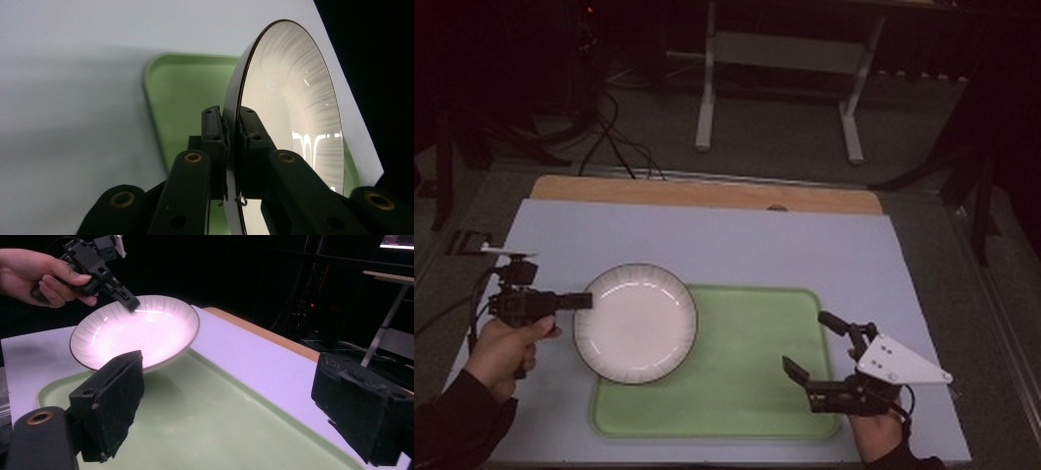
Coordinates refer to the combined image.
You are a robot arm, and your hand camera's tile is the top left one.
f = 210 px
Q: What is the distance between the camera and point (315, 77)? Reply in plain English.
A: Point (315, 77) has a depth from the camera of 19.7 centimeters.
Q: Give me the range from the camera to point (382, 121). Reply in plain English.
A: The z-distance from the camera to point (382, 121) is 57.8 centimeters.
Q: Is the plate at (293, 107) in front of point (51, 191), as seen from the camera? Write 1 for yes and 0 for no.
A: 0
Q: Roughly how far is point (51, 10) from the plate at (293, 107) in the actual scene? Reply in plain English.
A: The distance of point (51, 10) from the plate at (293, 107) is about 22.5 centimeters.
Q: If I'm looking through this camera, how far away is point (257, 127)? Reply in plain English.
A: The range from the camera to point (257, 127) is 8.8 centimeters.
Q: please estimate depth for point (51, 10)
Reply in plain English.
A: Point (51, 10) is at a depth of 17.1 centimeters.
